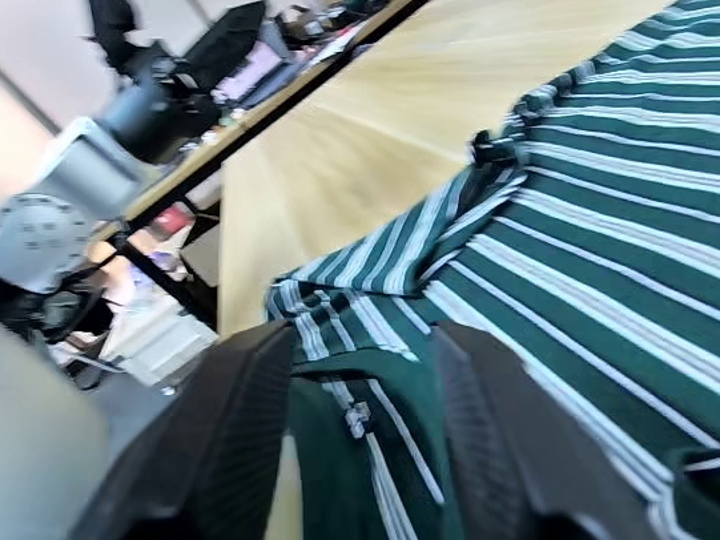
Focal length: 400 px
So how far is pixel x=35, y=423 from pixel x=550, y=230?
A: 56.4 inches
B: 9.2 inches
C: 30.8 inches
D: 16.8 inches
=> B: 9.2 inches
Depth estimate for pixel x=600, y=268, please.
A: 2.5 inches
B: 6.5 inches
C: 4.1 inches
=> B: 6.5 inches
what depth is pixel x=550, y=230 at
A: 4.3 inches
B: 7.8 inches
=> B: 7.8 inches
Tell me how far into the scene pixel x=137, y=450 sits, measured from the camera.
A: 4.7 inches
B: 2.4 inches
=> B: 2.4 inches
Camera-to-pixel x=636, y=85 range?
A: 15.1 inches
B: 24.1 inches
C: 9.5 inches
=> C: 9.5 inches
